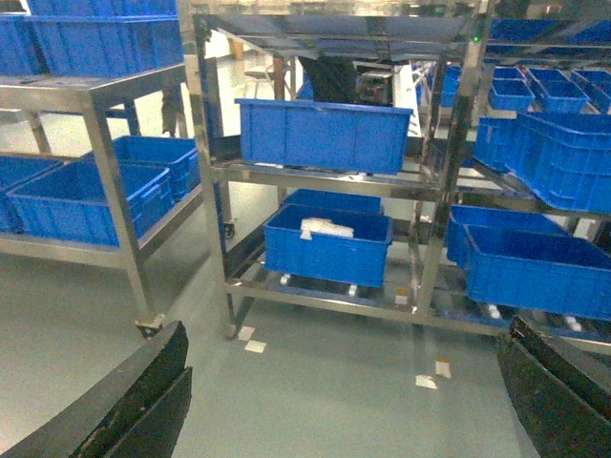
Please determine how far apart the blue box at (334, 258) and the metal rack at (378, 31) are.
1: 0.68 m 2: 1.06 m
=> 1: 0.68 m
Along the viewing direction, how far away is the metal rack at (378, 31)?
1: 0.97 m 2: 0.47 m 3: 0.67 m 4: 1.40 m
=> 1: 0.97 m
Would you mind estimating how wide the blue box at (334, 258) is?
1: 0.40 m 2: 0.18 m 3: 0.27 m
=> 1: 0.40 m
